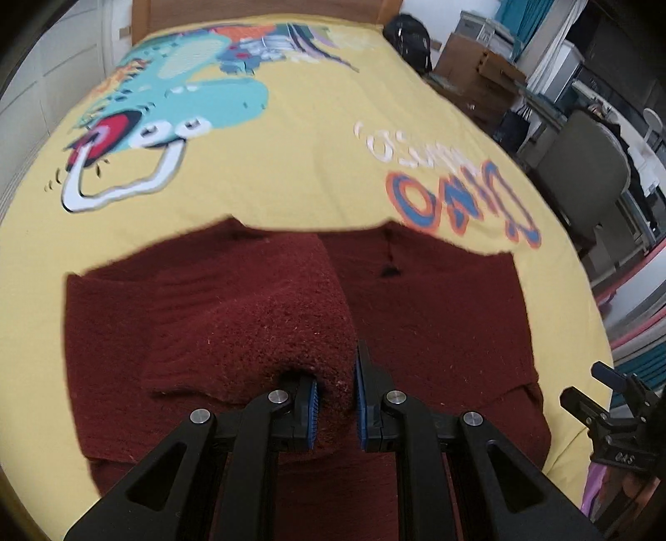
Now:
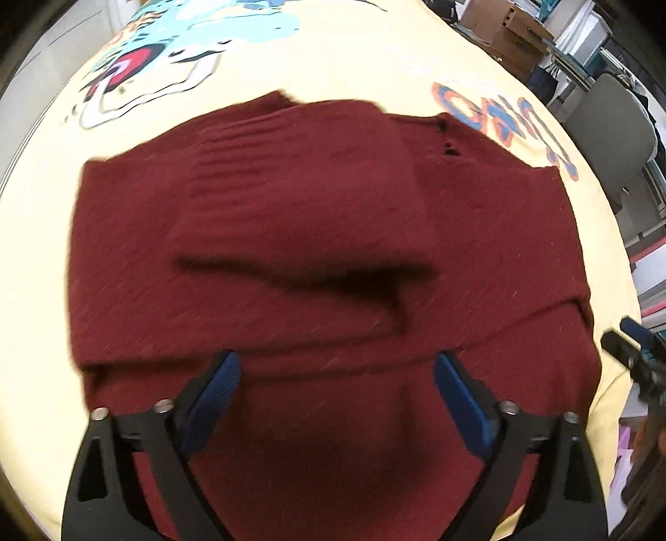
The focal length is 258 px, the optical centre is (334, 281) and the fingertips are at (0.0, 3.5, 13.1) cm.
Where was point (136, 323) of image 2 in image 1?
[123, 435]
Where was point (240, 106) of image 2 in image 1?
[194, 235]
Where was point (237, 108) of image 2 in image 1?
[191, 237]
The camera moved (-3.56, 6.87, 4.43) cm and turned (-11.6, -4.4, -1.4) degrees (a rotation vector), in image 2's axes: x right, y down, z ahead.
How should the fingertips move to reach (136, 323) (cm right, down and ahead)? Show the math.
In image 1: (123, 435)
Lens distortion: too large to triangulate
Estimated depth: about 11.3 cm
Right of the camera: about -11.3 cm
Down from the camera: about 2.4 cm
From the fingertips = (right, down, depth) - fingertips = (-11.3, 2.4, 11.3) - (0.0, 3.5, 13.1) = (-11.3, -1.1, -1.8) cm
Between the fingers? no
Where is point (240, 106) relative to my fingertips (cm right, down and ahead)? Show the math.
In image 1: (194, 235)
Lens distortion: too large to triangulate
Estimated depth: about 18.9 cm
Right of the camera: about -8.9 cm
Down from the camera: about -16.4 cm
From the fingertips = (right, down, depth) - fingertips = (-8.9, -16.4, 18.9) - (0.0, 3.5, 13.1) = (-8.9, -19.9, 5.8) cm
Between the fingers? no
